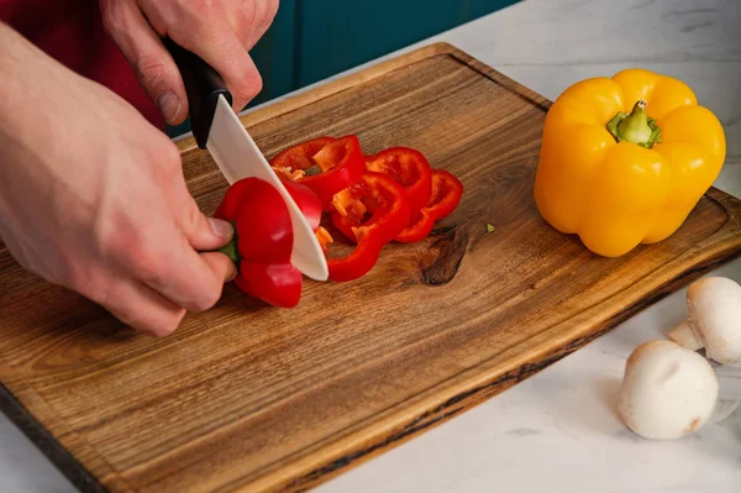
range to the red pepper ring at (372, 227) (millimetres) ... 826
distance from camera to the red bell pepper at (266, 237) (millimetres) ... 776
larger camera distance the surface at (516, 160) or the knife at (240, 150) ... surface at (516, 160)
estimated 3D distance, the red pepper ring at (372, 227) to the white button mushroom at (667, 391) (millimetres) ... 176
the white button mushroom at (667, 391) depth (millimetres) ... 746
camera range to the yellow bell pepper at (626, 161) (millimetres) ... 814
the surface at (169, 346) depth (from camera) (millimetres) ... 781
